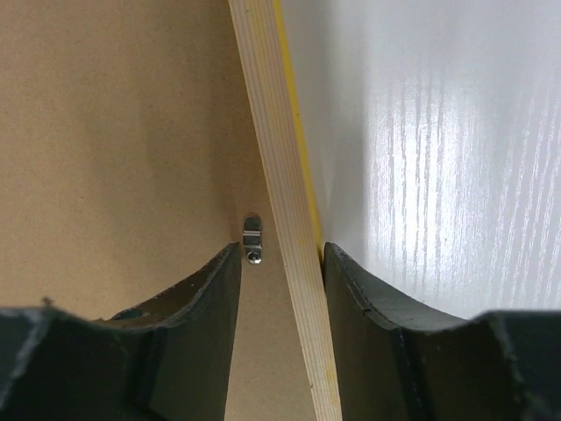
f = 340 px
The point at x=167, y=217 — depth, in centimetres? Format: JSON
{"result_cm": 15.7}

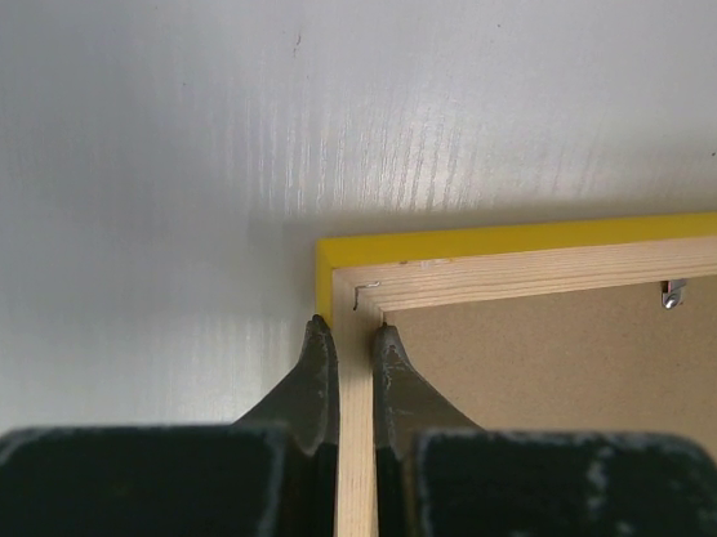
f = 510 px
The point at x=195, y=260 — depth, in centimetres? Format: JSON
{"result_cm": 13.8}

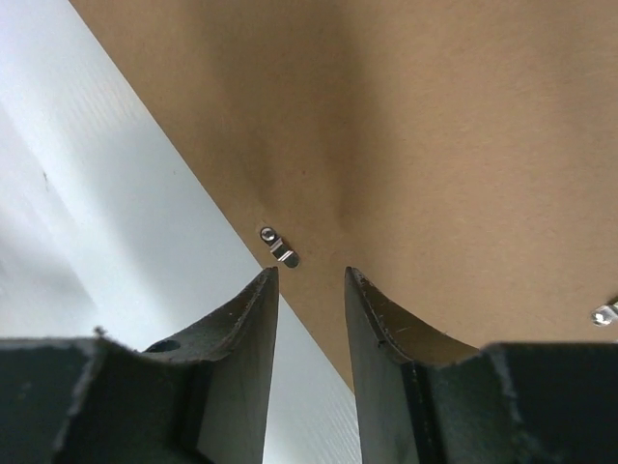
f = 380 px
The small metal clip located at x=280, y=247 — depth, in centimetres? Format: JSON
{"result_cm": 18.7}

